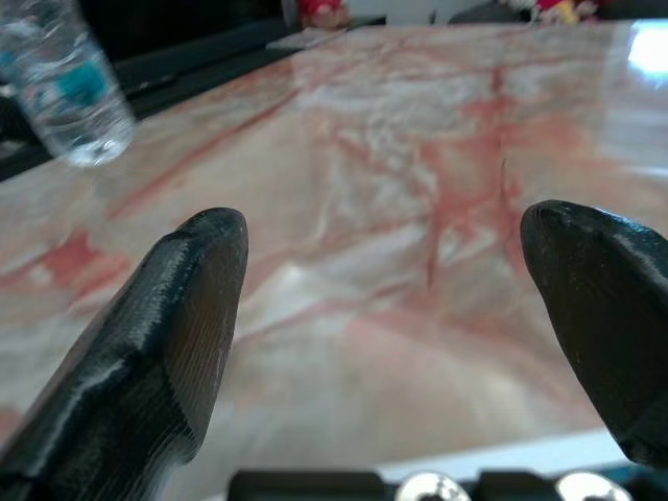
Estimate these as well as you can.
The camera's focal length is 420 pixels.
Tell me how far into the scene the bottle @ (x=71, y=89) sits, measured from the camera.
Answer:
The camera sees the bottle @ (x=71, y=89) at a depth of 23.4 centimeters.
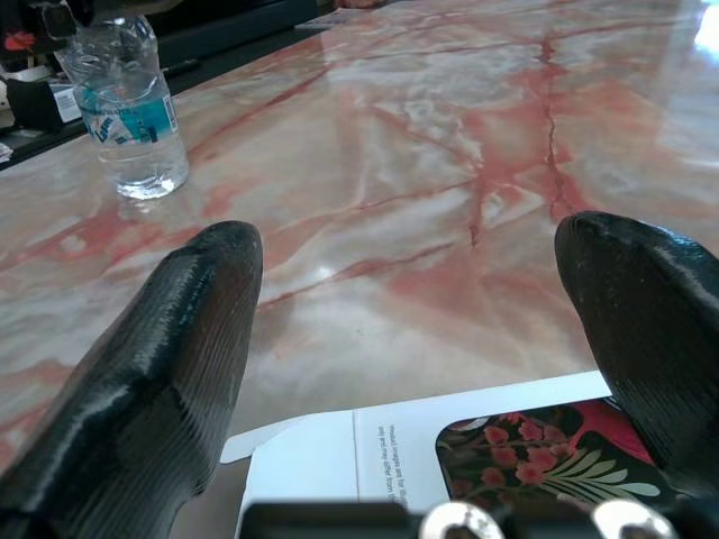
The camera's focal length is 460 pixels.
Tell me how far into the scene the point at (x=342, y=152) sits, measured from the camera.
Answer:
The camera sees the point at (x=342, y=152) at a depth of 31.5 centimeters.
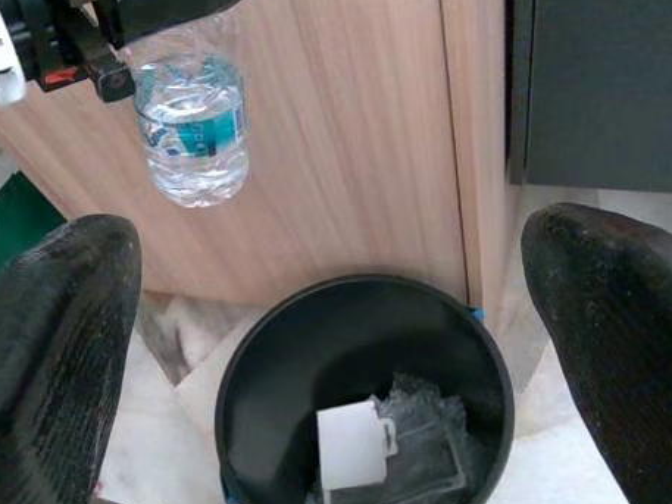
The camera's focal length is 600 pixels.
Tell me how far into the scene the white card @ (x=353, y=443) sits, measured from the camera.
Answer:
The camera sees the white card @ (x=353, y=443) at a depth of 66.3 centimeters.
